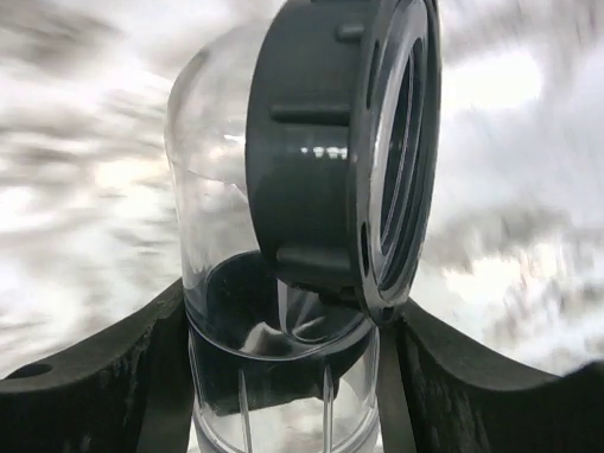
Which one is less deep in the scene, pixel (19, 358) or pixel (522, 90)?
Answer:
pixel (522, 90)
Please compute the straight-line distance between pixel (161, 215) and pixel (153, 242). Give it in centimeters. Leave out the unit.
Answer:
2.1
Is pixel (427, 27) further back in the scene than pixel (16, 138)? True or false?
Answer:
False
What's the depth to pixel (302, 182)? Give it in centimeters. Leave out the unit.
Answer:
7.7
At what distance from the camera does pixel (153, 242) appear? Give it in centimeters. Leave out the unit.
Answer:
33.1
What is the depth value of pixel (161, 215)? Give it in centimeters. Leave out the unit.
Answer:
32.8
Estimate the true distance between pixel (302, 182) and pixel (427, 27). Give it in centimeters. Leave out the unit.
Answer:
5.2
Determine the distance from pixel (19, 358) to pixel (522, 90). Give it in centimeters. Leave out the unit.
Answer:
40.8
